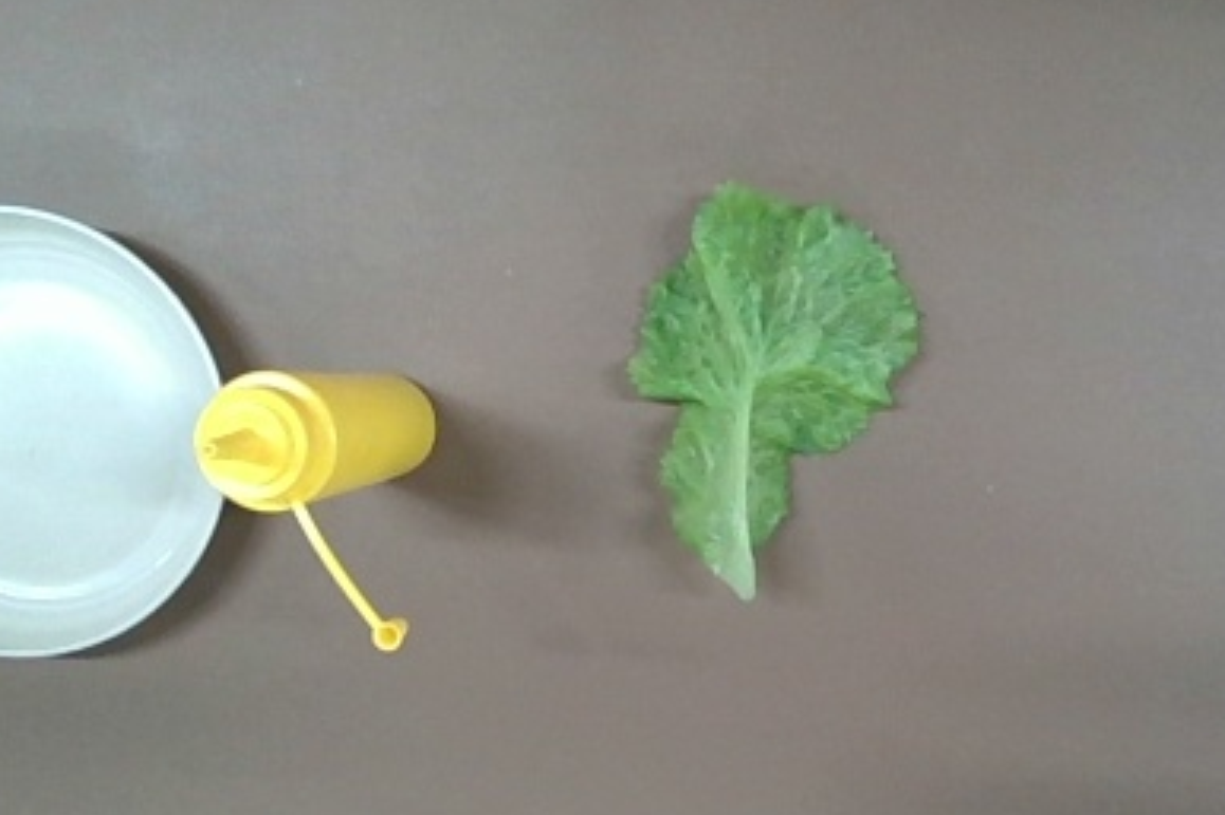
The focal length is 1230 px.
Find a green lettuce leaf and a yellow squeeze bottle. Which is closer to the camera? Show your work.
Green lettuce leaf: pixel (779, 328), depth: about 53.0 cm
Yellow squeeze bottle: pixel (287, 439), depth: about 40.7 cm
Depths: 40.7 < 53.0
Closer: yellow squeeze bottle
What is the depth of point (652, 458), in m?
0.56
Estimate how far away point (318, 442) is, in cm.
41.8
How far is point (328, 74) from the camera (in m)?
0.54
